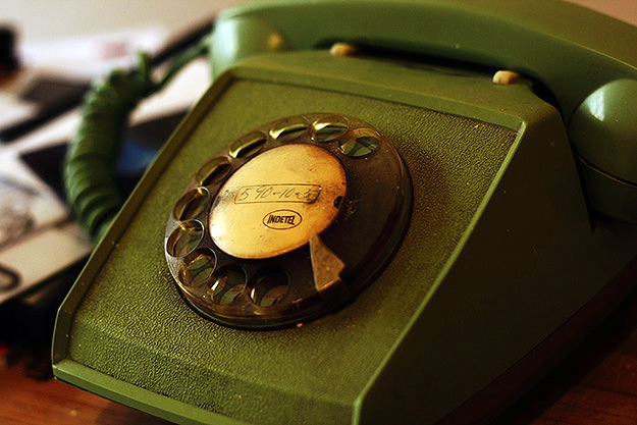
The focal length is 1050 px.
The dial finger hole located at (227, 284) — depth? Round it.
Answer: 14 in
